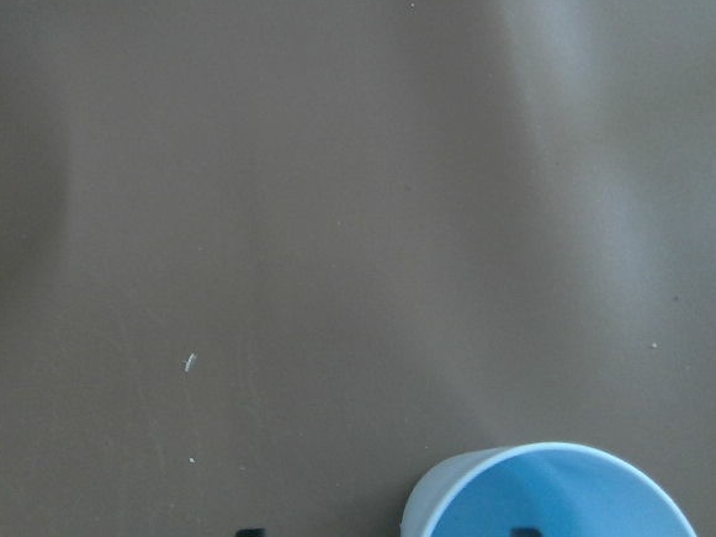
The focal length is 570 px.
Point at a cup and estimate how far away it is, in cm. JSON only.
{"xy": [555, 494], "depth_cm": 22.0}
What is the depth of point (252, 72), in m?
0.265
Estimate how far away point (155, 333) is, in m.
0.231
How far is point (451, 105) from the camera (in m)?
0.266
